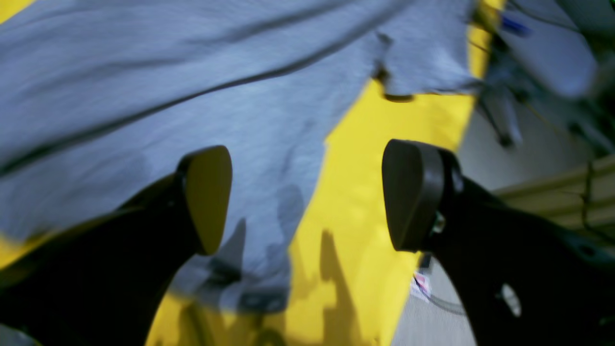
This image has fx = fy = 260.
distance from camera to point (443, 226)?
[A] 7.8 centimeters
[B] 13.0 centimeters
[A] 7.8 centimeters

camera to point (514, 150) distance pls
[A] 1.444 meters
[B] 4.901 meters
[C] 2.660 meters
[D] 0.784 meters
[A] 1.444 meters

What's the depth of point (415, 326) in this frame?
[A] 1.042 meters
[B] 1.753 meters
[A] 1.042 meters

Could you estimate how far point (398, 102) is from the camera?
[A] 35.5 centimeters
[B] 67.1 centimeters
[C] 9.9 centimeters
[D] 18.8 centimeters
[A] 35.5 centimeters

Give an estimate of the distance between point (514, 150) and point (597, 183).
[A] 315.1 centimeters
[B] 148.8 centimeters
[B] 148.8 centimeters

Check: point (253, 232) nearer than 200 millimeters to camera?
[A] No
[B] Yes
[A] No

